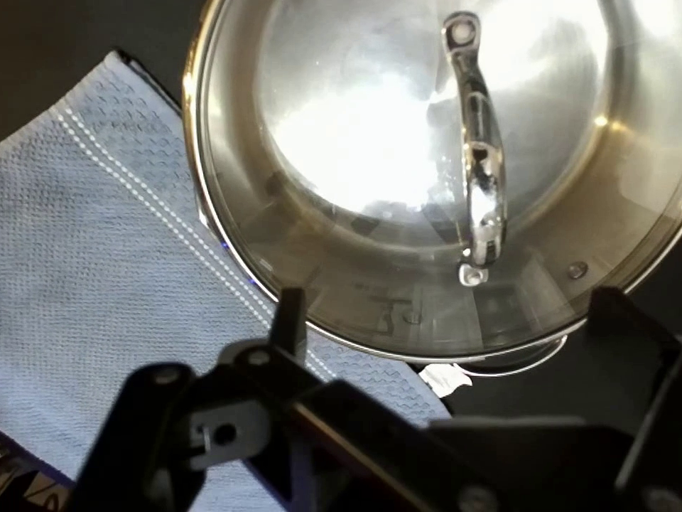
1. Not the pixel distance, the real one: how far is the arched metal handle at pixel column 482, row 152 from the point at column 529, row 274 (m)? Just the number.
0.177
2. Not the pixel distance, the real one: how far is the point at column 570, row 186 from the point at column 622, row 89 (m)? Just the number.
0.070
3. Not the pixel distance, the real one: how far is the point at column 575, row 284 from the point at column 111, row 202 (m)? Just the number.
0.323
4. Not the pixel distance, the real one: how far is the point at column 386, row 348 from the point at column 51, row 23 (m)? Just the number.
0.290
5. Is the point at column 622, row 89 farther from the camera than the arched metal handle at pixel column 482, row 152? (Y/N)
Y
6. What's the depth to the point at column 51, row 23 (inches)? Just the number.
13.1
